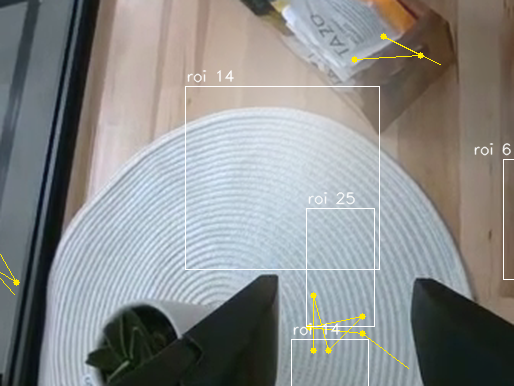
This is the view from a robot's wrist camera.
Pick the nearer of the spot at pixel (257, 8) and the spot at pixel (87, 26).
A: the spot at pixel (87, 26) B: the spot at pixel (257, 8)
B: the spot at pixel (257, 8)

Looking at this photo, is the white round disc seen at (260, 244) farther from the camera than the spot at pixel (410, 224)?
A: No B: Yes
B: Yes

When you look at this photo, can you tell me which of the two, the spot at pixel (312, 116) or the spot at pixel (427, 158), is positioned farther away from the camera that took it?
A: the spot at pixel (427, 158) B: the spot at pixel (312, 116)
B: the spot at pixel (312, 116)

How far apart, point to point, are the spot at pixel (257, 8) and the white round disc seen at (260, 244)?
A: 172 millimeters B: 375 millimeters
A: 172 millimeters

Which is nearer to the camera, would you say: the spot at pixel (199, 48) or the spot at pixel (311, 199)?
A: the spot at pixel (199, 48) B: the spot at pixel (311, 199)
B: the spot at pixel (311, 199)

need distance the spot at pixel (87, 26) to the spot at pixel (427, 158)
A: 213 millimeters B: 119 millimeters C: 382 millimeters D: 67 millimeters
C: 382 millimeters

